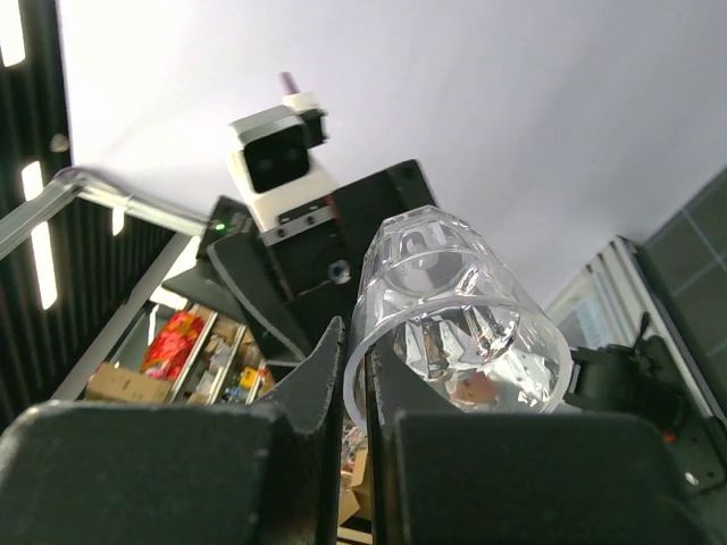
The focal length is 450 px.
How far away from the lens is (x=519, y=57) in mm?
582

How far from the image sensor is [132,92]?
27.25 inches

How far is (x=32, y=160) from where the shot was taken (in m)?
2.57

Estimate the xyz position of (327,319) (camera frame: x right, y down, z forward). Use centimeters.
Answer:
(-2.3, 3.0, 28.0)

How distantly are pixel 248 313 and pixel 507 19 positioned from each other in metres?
0.52

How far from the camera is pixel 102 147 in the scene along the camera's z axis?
2.533ft

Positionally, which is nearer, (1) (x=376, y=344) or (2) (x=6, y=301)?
(1) (x=376, y=344)

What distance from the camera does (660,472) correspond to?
0.102ft

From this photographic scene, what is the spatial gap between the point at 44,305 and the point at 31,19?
1931 mm

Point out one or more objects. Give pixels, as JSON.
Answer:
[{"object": "glass wall", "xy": [459, 312]}]

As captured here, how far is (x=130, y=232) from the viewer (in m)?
4.02

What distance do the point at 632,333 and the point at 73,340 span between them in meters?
4.20

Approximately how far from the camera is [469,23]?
56.3 centimetres

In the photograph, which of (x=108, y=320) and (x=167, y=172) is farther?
(x=108, y=320)

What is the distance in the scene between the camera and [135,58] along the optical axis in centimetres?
65.2

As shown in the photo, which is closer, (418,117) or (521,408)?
(521,408)

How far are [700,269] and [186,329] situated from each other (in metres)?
4.24

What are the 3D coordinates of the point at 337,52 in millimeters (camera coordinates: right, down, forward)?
(-37, -302, 608)
